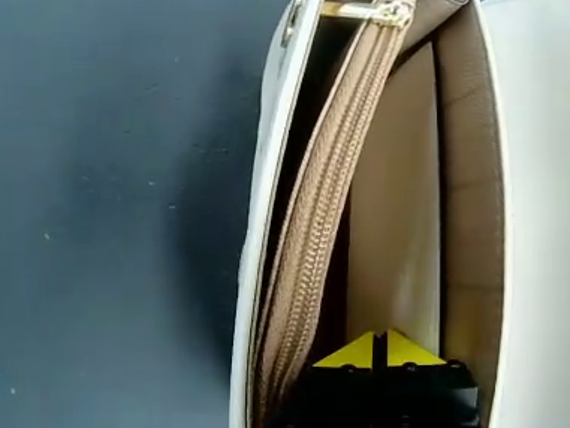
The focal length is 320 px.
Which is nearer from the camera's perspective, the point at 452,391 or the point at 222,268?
the point at 452,391

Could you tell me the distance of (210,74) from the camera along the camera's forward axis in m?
0.165

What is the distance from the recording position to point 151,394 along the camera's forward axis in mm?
151

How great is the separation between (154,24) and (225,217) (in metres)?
0.120

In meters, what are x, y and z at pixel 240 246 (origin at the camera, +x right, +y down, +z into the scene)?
(-0.025, 0.017, 0.174)

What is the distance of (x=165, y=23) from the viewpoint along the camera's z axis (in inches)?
5.96

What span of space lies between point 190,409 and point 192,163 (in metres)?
0.140

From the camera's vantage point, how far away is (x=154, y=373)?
15.3 centimetres

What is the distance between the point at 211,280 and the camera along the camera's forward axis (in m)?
0.168

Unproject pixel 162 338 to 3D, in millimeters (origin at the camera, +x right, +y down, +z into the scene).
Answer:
(-71, 66, 156)

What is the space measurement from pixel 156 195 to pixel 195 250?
35mm

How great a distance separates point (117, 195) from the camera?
14.8 centimetres

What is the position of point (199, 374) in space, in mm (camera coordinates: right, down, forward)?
(-55, 90, 163)

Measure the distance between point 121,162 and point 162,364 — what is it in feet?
0.353

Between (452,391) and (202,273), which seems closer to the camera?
(452,391)

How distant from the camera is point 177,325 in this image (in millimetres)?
160

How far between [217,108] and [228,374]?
0.150 meters

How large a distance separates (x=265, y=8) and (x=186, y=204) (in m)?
0.130

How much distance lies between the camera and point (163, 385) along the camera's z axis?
0.154 m

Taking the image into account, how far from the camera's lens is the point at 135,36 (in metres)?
0.145

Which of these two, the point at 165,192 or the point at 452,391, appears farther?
the point at 165,192
